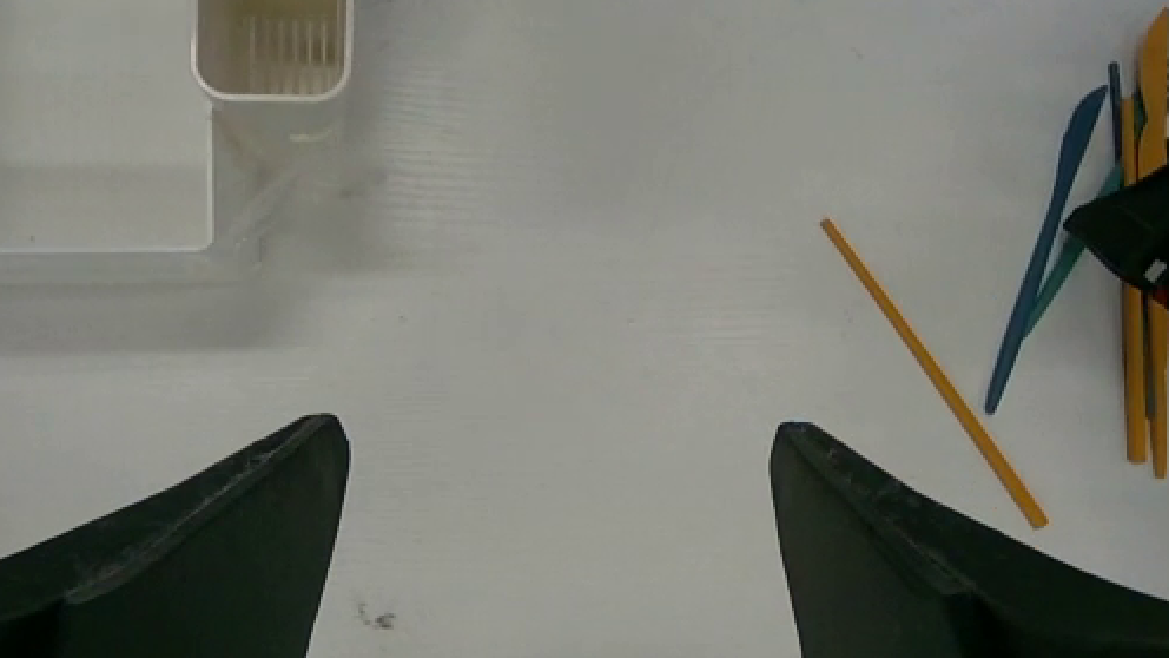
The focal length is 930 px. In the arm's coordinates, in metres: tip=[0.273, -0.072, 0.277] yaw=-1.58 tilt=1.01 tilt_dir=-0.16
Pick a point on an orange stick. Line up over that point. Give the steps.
Orange stick: pixel (981, 437)
Spot straight below the gripper: (446, 432)
Error right in the picture ≈ 0.259 m
Error up in the picture ≈ -0.003 m
Picture right, in the arm's axes = (cos(yaw), sin(yaw)) = (cos(-1.58), sin(-1.58)) = (-0.009, -1.000)
Picture up, in the arm's axes = (-sin(yaw), cos(yaw)) = (1.000, -0.009)
Move = error right · picture right + error up · picture up = 0.259 · (-0.009, -1.000) + (-0.003) · (1.000, -0.009) = (-0.005, -0.259) m
New position = tip + move = (0.273, -0.072) + (-0.005, -0.259) = (0.268, -0.331) m
Length of the move = √((-0.005)² + (-0.259)²) = 0.259 m
Lined up already (within 0.02 m)? 0.259 ≥ 0.02, so no
